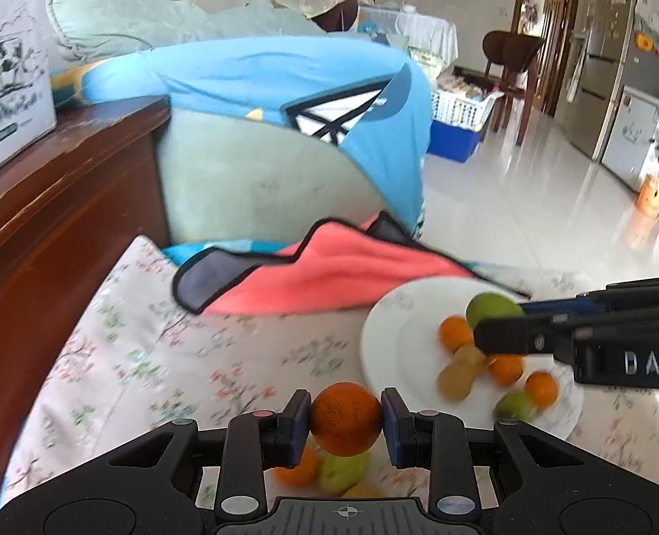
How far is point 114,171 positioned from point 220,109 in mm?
131

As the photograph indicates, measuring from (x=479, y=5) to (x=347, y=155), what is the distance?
447.4cm

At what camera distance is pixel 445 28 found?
6.248 ft

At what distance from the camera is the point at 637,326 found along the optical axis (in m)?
0.091

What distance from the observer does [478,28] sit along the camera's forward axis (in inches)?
132.96

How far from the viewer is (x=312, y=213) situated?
42.7cm

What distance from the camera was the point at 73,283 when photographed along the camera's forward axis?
0.860 feet

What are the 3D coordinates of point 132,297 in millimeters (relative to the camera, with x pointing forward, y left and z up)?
(312, 186, -24)

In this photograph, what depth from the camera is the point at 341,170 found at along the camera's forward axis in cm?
39.1

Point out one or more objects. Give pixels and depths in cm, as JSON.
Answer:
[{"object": "white plate", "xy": [383, 343], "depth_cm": 29.6}, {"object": "leftover fruits", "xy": [329, 472], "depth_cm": 19.7}]

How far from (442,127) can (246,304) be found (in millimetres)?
1587

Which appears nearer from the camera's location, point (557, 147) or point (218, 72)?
point (218, 72)

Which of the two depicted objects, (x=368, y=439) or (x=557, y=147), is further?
(x=557, y=147)

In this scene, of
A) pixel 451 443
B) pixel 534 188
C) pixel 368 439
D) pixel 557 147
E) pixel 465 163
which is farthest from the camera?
pixel 557 147

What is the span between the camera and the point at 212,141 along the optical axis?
388 millimetres

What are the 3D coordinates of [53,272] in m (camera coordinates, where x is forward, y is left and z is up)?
(0.235, 0.221, 0.004)

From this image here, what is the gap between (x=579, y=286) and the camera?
0.400 metres

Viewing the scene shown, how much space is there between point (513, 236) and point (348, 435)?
3.973 ft
